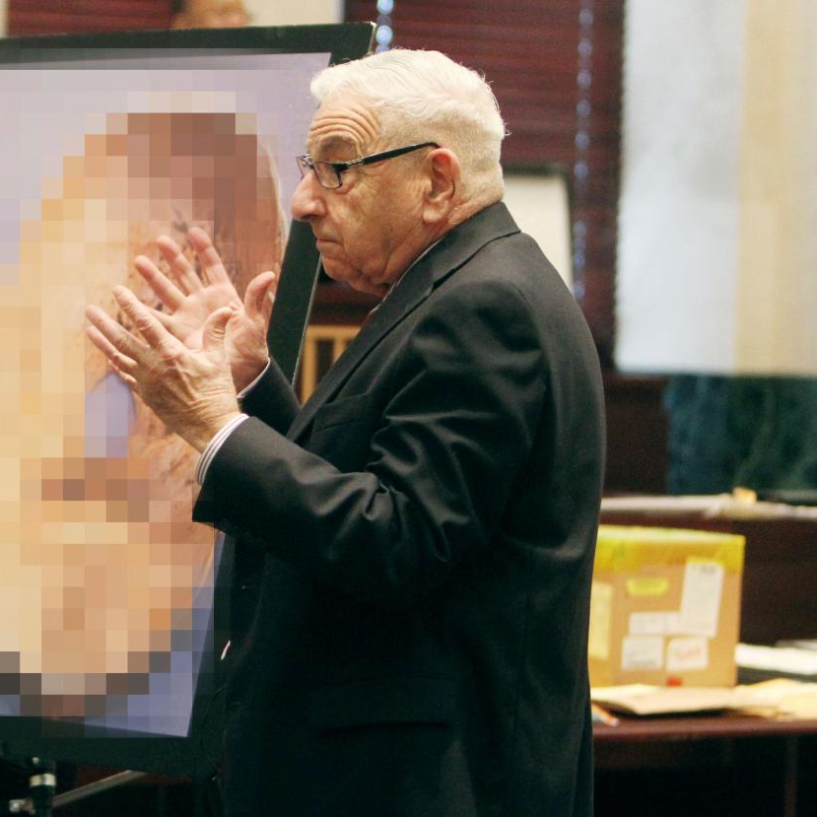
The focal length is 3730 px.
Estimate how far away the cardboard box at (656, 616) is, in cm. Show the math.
Edge pixels: (665, 528), (665, 685)
Real span ≈ 19.0 cm
Span in pixels = 685 − 528 = 157 px
Depth = focal length × real span / span in pixels = 3730 × 19.0 / 157 = 451.4 cm
